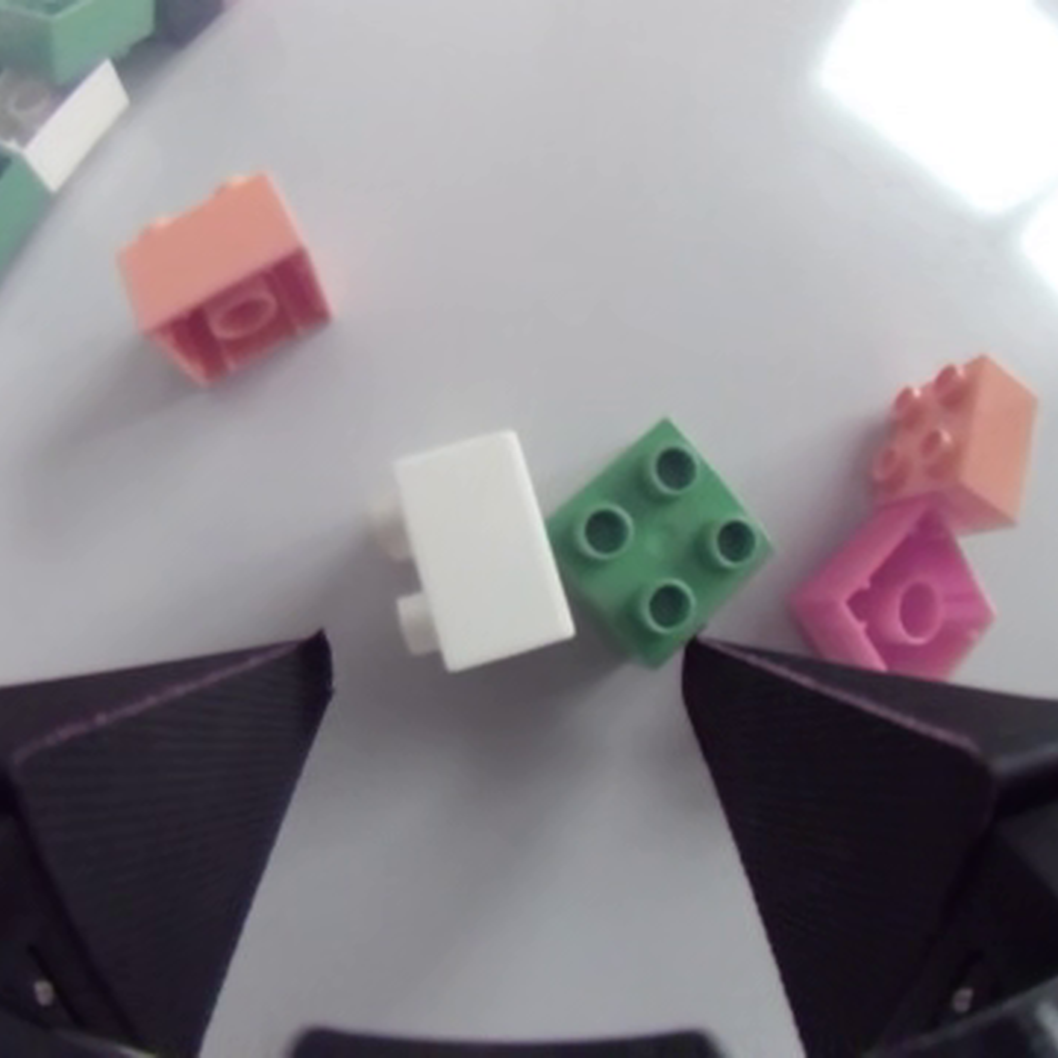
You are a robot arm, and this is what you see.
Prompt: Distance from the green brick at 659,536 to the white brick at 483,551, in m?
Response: 0.032

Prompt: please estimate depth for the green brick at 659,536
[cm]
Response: 10.8

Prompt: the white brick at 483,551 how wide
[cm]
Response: 2.0

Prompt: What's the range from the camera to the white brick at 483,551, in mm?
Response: 94

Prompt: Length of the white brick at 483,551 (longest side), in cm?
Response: 3.2

